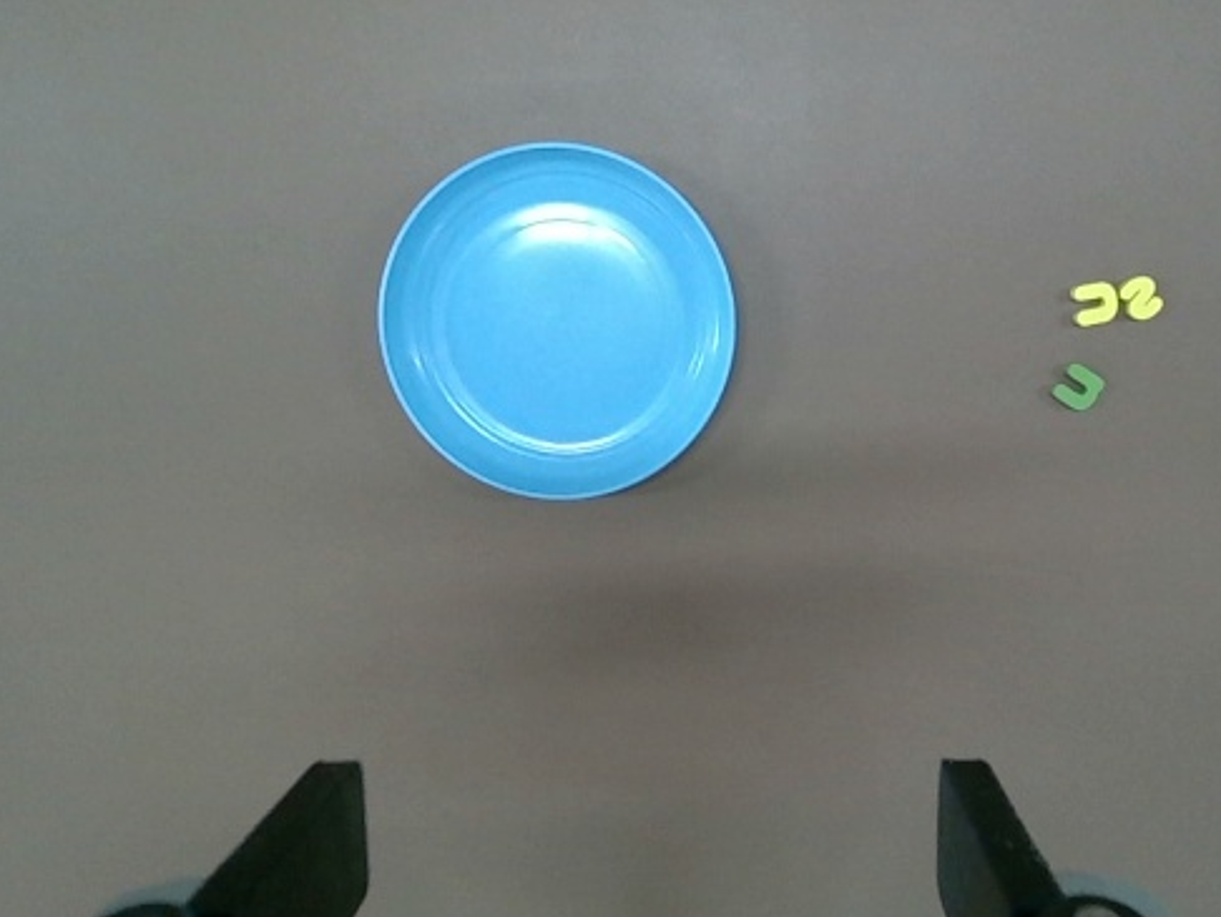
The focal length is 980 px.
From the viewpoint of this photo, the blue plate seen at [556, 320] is 55.6 cm away.
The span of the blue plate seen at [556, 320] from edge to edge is 19.8 cm.
